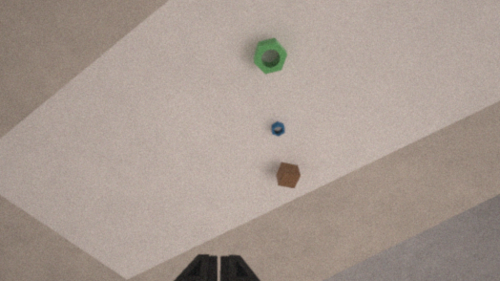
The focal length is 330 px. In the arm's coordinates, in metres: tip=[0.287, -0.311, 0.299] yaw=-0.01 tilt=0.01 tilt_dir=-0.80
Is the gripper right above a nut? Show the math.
Nut: at (272, 64)
Where the gripper would land: (225, 31)
Error right in the picture: about 0.043 m
Error up in the picture: about -0.026 m
Picture right, in the arm's axes = (cos(yaw), sin(yaw)) = (cos(-0.01), sin(-0.01)) = (1.000, -0.010)
Picture up, in the arm's axes = (-sin(yaw), cos(yaw)) = (0.010, 1.000)
Move = error right * picture right + error up * picture up = 0.043 * (1.000, -0.010) + (-0.026) * (0.010, 1.000) = (0.043, -0.026) m
Goal = tip + move = (0.287, -0.311) + (0.043, -0.026) = (0.330, -0.337) m
Distance to move = sqrt(0.043^2 + (-0.026)^2) = 0.050 m
Lined up (within 0.02 m)? 0.050 >= 0.02, so no
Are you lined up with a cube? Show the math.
Cube: at (288, 175)
Where the gripper would land: (225, 31)
Error right in the picture: about 0.070 m
Error up in the picture: about -0.144 m
Picture right, in the arm's axes = (cos(yaw), sin(yaw)) = (cos(-0.01), sin(-0.01)) = (1.000, -0.010)
Picture up, in the arm's axes = (-sin(yaw), cos(yaw)) = (0.010, 1.000)
Move = error right * picture right + error up * picture up = 0.070 * (1.000, -0.010) + (-0.144) * (0.010, 1.000) = (0.069, -0.145) m
Goal = tip + move = (0.287, -0.311) + (0.069, -0.145) = (0.356, -0.456) m
Distance to move = sqrt(0.069^2 + (-0.145)^2) = 0.161 m
Lined up (within 0.02 m)? 0.161 >= 0.02, so no
